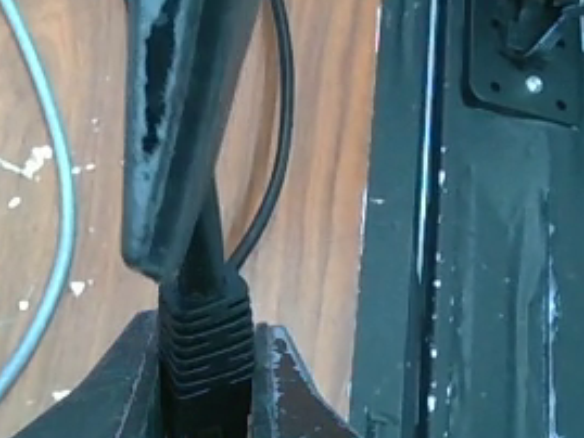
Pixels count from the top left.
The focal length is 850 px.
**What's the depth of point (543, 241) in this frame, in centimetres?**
Point (543, 241) has a depth from the camera of 43.8 centimetres.

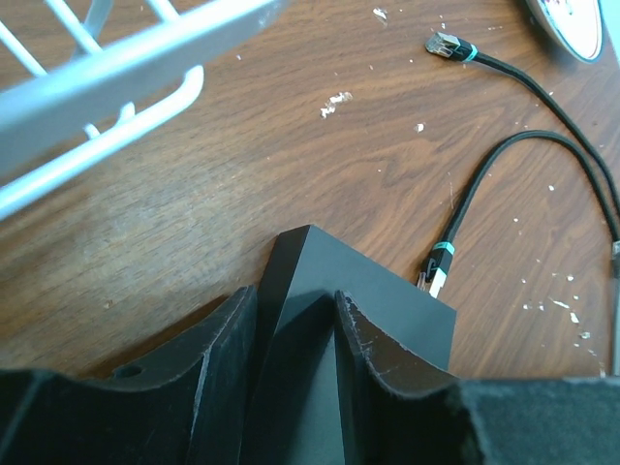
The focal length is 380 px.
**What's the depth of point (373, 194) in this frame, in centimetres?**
Point (373, 194) has a depth from the camera of 20.8 centimetres.

